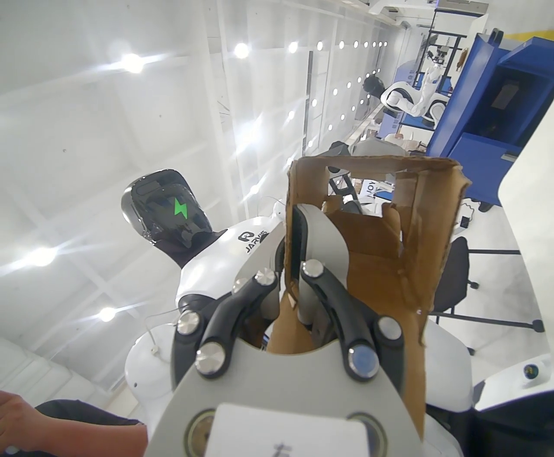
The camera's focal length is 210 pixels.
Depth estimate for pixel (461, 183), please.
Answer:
About 10.3 cm
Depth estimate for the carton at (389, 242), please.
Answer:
About 17.1 cm
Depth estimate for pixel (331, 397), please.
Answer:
About 5.4 cm
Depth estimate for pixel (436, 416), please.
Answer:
About 36.4 cm
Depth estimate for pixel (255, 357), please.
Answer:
About 6.3 cm
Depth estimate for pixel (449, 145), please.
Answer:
About 103.0 cm
